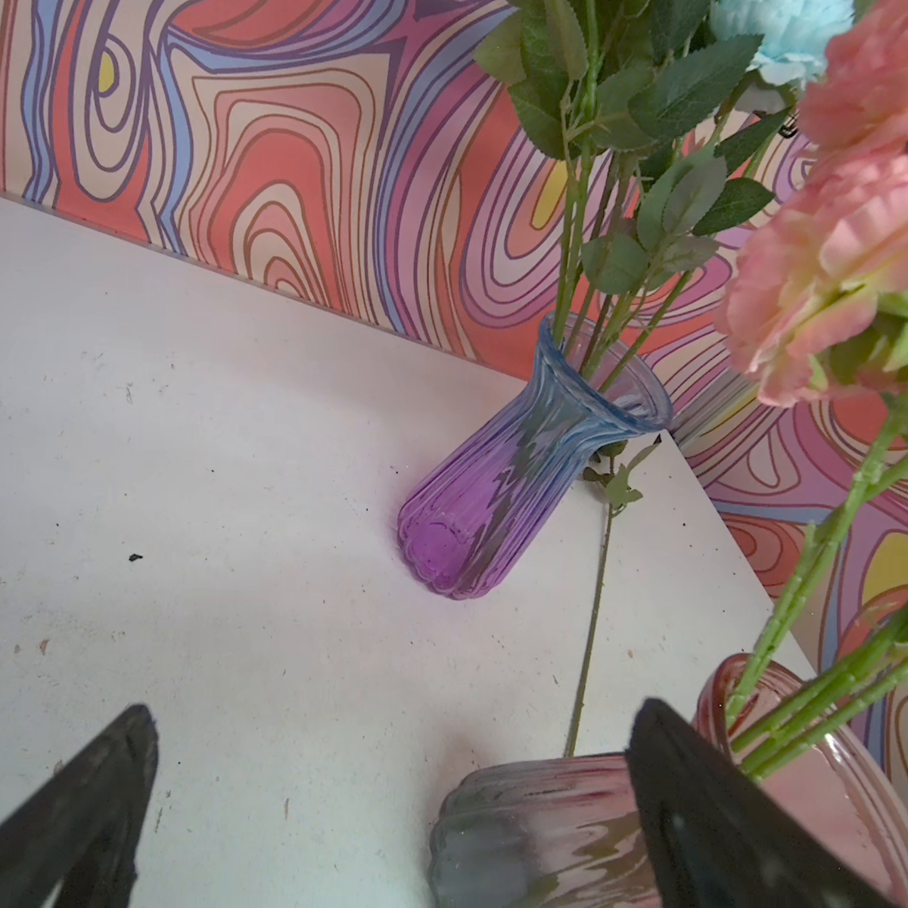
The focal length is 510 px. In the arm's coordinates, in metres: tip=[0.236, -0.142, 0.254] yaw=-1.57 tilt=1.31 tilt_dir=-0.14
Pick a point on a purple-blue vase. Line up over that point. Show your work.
Purple-blue vase: pixel (472, 515)
Where the gripper would land: below the picture
Offset right in the picture ~ 0.152 m
Offset up in the picture ~ 0.213 m
Picture right, in the arm's axes = (cos(yaw), sin(yaw)) = (cos(-1.57), sin(-1.57)) = (0.001, -1.000)
Picture up, in the arm's axes = (-sin(yaw), cos(yaw)) = (1.000, 0.001)
Move = offset right * picture right + offset up * picture up = 0.152 * (0.001, -1.000) + 0.213 * (1.000, 0.001) = (0.213, -0.152) m
New position = tip + move = (0.236, -0.142) + (0.213, -0.152) = (0.449, -0.294) m
Distance to move = sqrt(0.213**2 + (-0.152)**2) = 0.262 m
Already lined up (within 0.02 m)? 0.262 >= 0.02, so no
